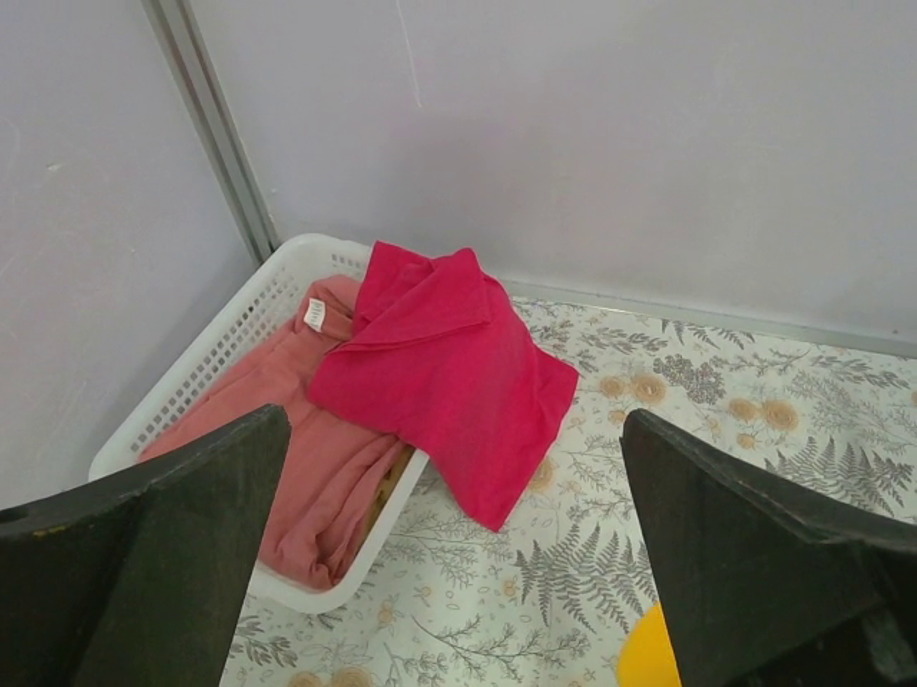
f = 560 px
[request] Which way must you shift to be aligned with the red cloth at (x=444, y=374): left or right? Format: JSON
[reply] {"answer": "left"}
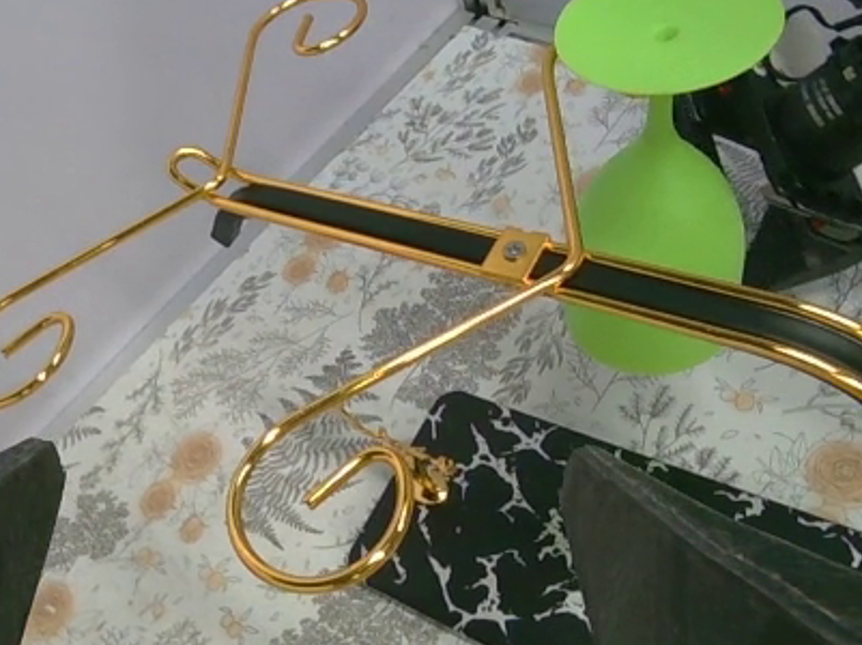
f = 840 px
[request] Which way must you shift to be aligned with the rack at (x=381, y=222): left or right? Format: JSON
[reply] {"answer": "right"}
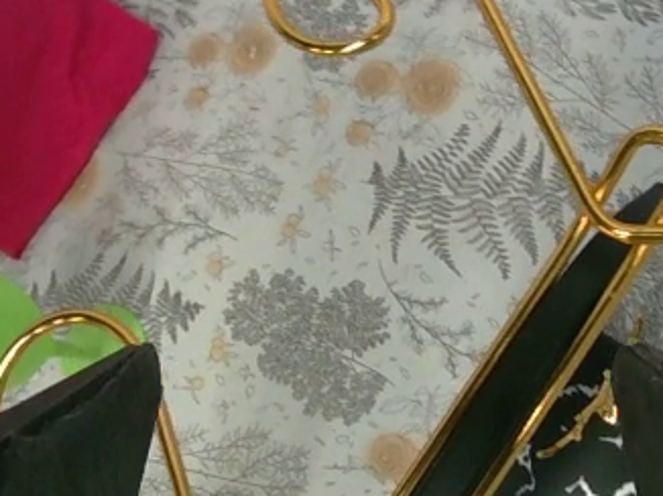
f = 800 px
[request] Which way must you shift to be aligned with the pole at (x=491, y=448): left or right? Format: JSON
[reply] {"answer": "right"}
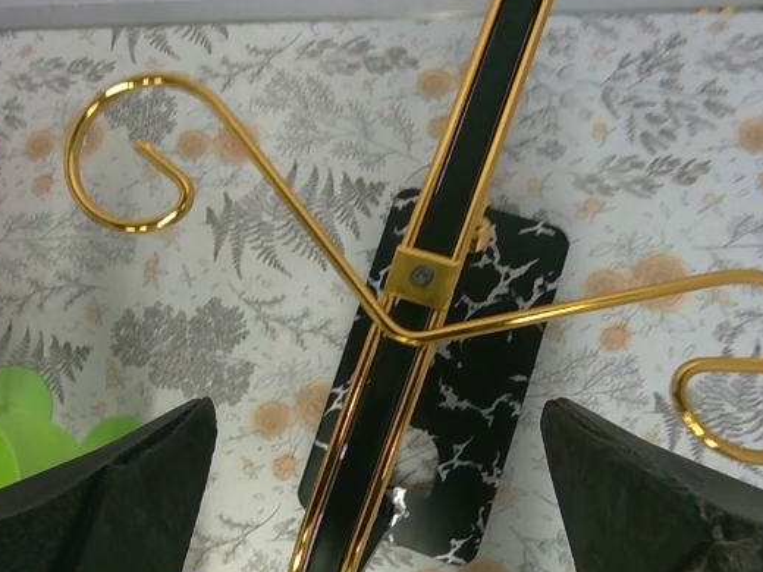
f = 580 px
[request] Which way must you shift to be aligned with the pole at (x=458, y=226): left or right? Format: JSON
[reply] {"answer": "right"}
